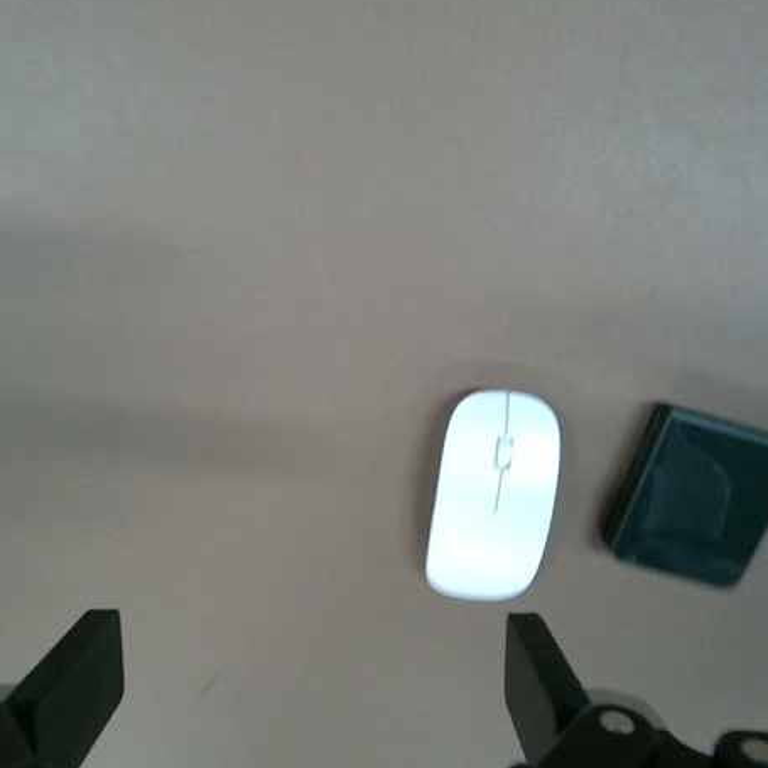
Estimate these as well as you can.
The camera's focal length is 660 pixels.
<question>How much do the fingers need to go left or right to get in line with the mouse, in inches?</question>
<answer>3.0 in right</answer>
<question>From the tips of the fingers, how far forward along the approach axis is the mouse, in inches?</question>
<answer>5.7 in</answer>
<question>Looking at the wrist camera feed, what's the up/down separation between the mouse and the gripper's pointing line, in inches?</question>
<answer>0.5 in up</answer>
